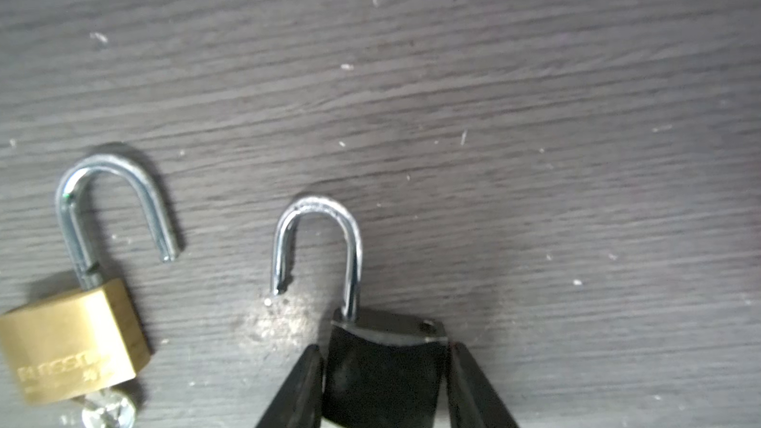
1. Straight-line distance, gripper fingertips to the small dark padlock?
0.013m
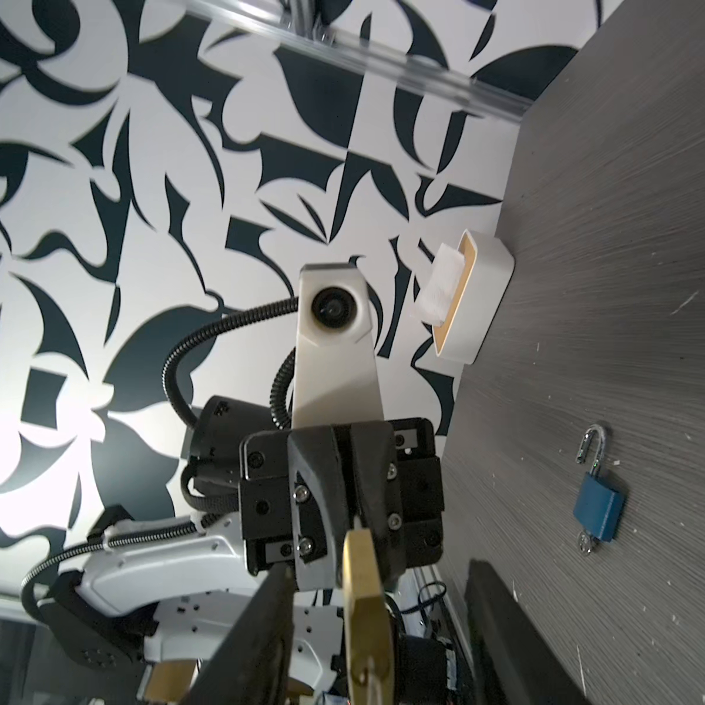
2. Straight-line distance, gripper fingertips to the blue padlock?
0.257m
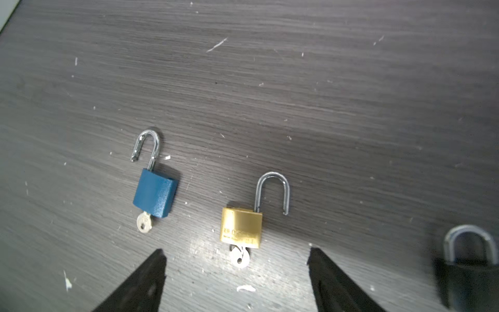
3. Straight-line distance, gripper fingertips to the small silver key seen at x=144, y=222?
0.117m
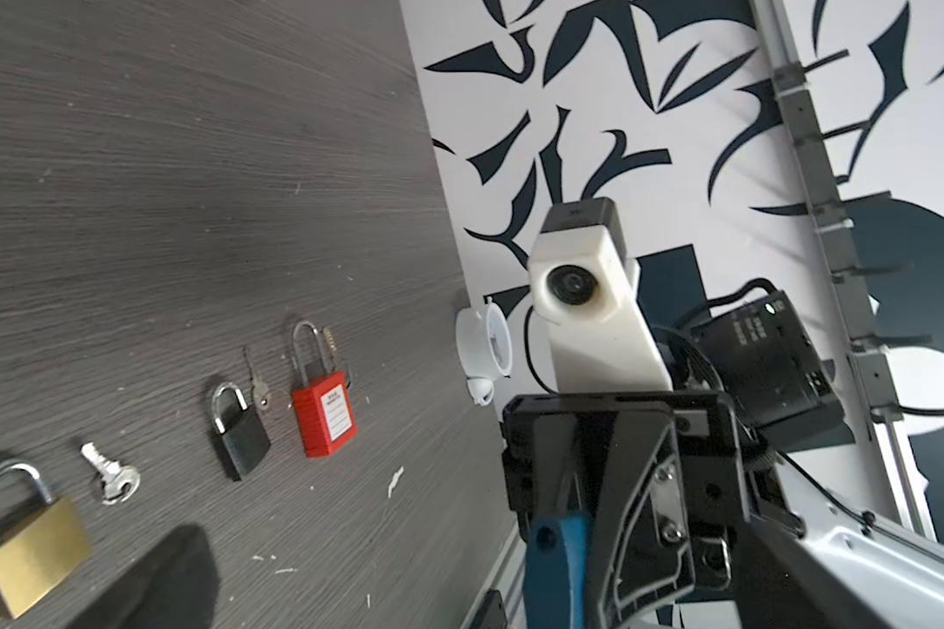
4. Straight-line distance, gripper fingertips to the red padlock seen at x=323, y=396?
0.336m
